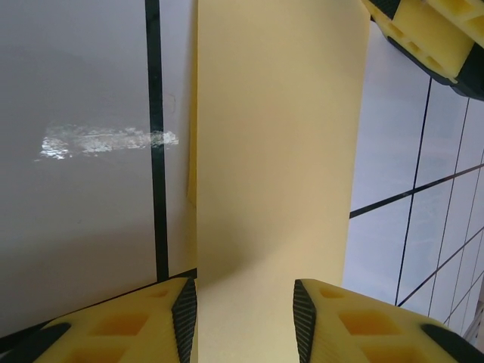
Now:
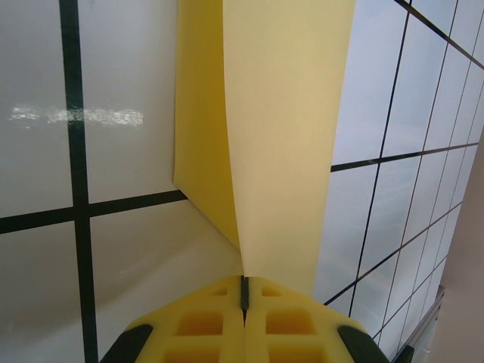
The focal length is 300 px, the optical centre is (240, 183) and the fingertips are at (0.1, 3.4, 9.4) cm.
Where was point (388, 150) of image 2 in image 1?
[421, 179]
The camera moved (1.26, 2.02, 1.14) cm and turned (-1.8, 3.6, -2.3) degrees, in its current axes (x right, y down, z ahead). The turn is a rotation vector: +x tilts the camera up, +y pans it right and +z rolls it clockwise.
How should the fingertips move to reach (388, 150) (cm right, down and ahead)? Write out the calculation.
In image 1: (421, 179)
Lens distortion: small
Corrected for the turn = (421, 179) rotated by (1.8, -3.6, 2.3) degrees = (396, 177)
Disparity in y = 177 - 150 = 27 px
Pixels from centre = 177 - 183 = -6 px
Depth = (focal length * move down - pixels from centre * move ahead) / disparity = (300 * 2.02 - (-6) * 1.14) / 27 = (606 - (-6.84)) / 27 = 612.84 / 27 = 22.7 cm
Right of the camera = (x - centre x) * depth / focal length = (388 - 240) * 22.7 / 300 = 11.2 cm
Down from the camera = (y - centre y) * depth / focal length = (150 - 183) * 22.7 / 300 = -2.5 cm
Offset = (right, down, depth) - fingertips = (11.2, -2.5, 22.7) - (0.1, 3.4, 9.4) = (11.1, -5.9, 13.3) cm
Between the fingers? no
